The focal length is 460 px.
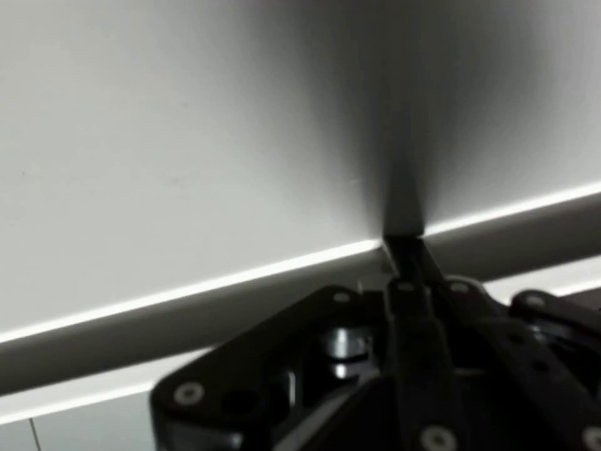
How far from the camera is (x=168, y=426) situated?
79mm

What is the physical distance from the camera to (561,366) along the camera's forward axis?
0.288 ft

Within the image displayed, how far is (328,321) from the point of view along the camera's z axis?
0.362 feet

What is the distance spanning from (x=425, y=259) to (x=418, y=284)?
19 millimetres

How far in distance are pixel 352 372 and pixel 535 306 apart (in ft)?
0.17

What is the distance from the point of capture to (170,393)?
8.6 centimetres

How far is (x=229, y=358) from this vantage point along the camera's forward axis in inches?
3.78

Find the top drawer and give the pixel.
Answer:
[211,151]

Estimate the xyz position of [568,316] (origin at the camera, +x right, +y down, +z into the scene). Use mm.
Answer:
(66, 22, 111)

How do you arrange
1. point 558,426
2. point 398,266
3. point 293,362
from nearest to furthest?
point 558,426
point 293,362
point 398,266

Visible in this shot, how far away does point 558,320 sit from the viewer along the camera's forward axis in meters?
0.11

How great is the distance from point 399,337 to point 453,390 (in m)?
0.02

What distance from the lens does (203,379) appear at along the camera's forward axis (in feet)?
0.30

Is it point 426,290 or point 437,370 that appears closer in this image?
point 437,370

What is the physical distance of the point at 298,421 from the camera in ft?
0.34

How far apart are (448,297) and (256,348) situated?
5.5cm

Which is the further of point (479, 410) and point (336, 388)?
point (336, 388)

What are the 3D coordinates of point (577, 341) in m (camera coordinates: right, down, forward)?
(0.065, 0.027, 0.106)
